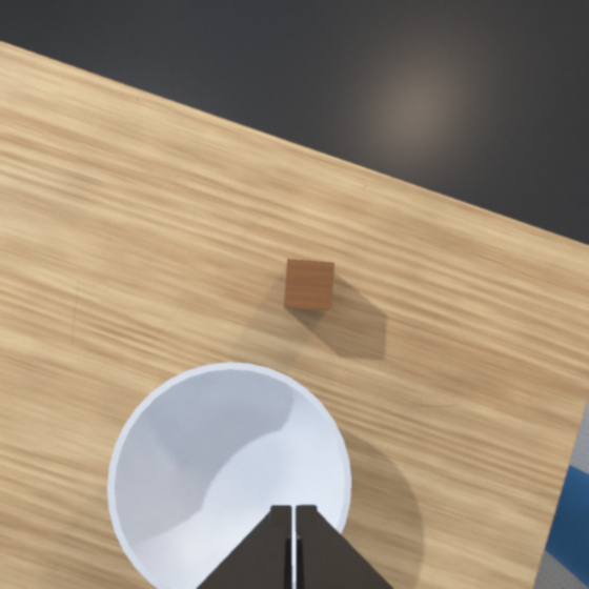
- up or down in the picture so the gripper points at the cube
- up
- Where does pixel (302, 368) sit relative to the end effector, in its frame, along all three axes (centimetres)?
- right by 0.5 cm, then up by 3.4 cm, then forward by 9.9 cm
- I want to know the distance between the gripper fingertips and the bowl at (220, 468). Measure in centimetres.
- ~10.0 cm
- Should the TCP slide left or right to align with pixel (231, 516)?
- left
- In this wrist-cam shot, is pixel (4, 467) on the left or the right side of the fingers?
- left
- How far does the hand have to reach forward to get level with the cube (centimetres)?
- ~7.7 cm
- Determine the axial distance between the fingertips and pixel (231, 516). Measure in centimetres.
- ~9.2 cm
